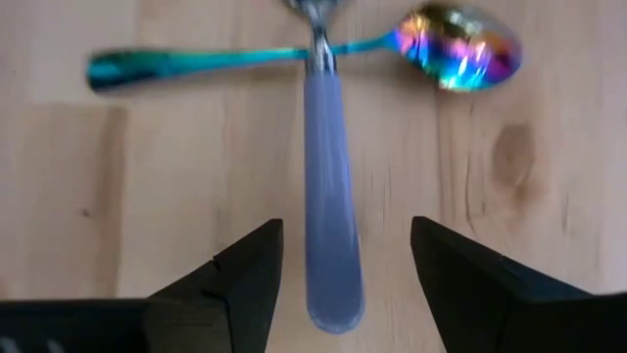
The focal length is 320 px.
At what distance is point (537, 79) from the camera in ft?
0.42

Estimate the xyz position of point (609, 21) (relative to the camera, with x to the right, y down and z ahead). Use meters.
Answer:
(0.118, -0.063, 0.129)

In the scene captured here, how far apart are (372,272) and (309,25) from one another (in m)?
0.10

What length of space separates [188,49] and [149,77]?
0.064 ft

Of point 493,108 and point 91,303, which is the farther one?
point 493,108

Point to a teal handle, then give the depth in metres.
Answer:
(196, 65), 0.125 metres

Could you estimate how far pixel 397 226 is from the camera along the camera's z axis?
0.411 feet

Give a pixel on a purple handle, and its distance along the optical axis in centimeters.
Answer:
(328, 244), 10.2 centimeters

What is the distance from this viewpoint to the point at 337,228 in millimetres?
102

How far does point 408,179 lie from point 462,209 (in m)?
0.02

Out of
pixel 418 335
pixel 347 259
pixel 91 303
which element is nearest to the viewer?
pixel 91 303

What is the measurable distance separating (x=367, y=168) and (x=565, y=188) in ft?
0.26

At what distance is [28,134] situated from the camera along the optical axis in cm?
13.0

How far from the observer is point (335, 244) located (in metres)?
0.10

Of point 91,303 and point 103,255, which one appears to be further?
point 103,255

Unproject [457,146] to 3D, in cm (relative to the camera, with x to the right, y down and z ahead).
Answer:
(5.5, -1.2, 12.7)

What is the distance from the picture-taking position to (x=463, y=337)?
0.07 meters

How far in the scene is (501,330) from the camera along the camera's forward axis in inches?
2.44

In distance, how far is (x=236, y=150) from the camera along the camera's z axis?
0.13 metres
